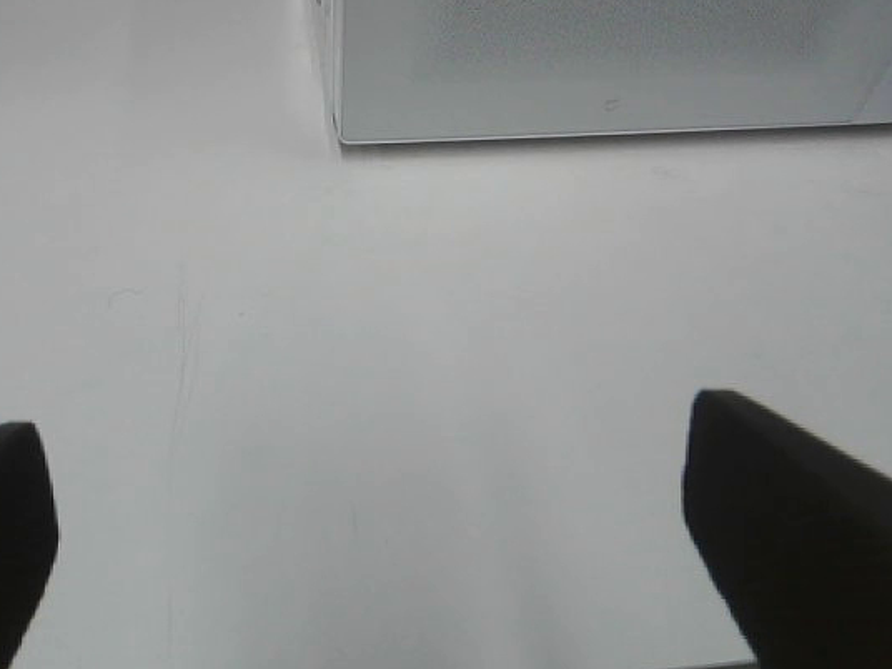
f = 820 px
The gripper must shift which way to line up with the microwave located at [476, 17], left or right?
Right, that's it.
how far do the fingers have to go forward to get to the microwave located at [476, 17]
38 centimeters ahead.
